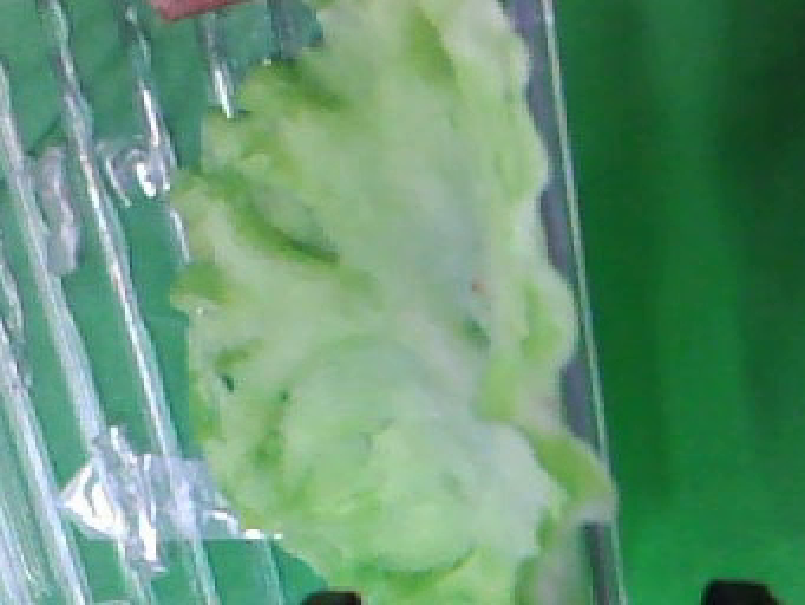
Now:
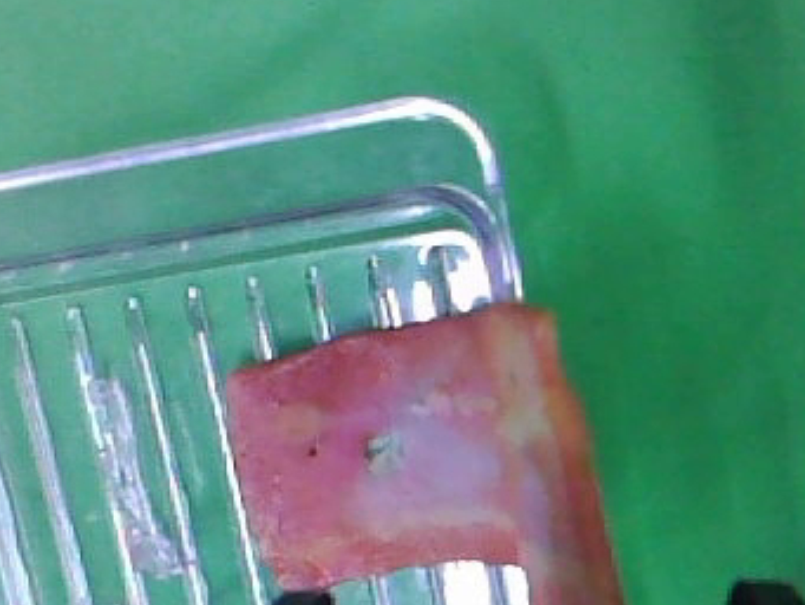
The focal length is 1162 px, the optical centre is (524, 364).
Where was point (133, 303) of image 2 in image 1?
out of view
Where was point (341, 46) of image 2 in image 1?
out of view
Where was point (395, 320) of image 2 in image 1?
out of view
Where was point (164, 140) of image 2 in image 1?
out of view
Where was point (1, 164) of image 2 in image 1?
out of view
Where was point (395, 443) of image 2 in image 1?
out of view
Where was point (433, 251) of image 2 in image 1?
out of view
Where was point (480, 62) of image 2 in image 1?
out of view
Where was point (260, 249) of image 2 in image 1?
out of view
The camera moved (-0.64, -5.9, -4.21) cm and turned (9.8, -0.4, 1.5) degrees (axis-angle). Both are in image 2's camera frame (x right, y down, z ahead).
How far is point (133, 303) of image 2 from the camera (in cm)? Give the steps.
Same point in image 1: out of view, so can't triangulate
Depth ≈ 20.4 cm
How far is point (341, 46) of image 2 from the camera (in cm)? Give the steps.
Same point in image 1: out of view, so can't triangulate
Depth ≈ 19.4 cm
